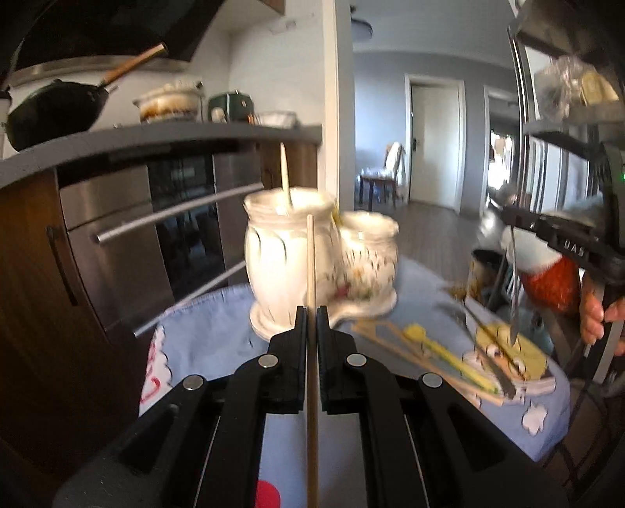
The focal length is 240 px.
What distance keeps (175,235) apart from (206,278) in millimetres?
161

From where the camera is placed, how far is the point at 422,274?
1.264 feet

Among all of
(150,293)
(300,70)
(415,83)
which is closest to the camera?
(150,293)

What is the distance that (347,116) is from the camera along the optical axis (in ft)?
3.46

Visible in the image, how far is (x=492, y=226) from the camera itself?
101.77 inches

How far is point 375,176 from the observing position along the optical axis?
120.53 inches

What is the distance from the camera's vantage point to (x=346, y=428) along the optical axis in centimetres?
15.8

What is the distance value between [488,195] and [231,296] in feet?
16.01

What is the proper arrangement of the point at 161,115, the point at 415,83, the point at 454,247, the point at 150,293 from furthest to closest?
the point at 415,83 > the point at 454,247 > the point at 161,115 > the point at 150,293

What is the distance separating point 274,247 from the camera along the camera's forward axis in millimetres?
197

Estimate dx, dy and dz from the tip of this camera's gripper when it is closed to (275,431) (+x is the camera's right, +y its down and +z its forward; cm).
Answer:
(-2.7, 10.4, 2.3)

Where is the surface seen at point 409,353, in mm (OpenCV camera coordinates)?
(109, 106, 231)

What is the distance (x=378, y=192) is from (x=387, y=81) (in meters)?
1.82

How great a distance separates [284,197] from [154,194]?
1.178 feet

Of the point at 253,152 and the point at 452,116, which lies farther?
the point at 452,116

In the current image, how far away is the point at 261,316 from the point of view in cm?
26.5

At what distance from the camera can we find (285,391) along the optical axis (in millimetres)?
64

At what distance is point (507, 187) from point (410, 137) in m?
2.29

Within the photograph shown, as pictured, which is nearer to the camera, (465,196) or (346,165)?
(346,165)

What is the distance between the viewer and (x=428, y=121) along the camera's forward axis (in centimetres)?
296.1

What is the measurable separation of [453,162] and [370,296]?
380.1 centimetres

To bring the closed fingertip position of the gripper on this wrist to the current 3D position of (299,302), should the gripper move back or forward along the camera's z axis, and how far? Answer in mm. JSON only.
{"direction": "forward", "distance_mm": 84}

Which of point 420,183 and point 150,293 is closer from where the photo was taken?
point 150,293

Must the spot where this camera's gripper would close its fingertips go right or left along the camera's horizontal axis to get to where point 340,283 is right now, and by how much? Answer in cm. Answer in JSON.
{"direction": "right", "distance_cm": 3.1}

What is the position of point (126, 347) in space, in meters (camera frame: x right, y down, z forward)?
(-0.409, 0.204, 0.392)

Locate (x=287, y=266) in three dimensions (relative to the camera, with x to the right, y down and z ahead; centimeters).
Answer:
(-1.8, 0.8, 19.9)

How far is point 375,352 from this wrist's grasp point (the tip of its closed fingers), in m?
0.14
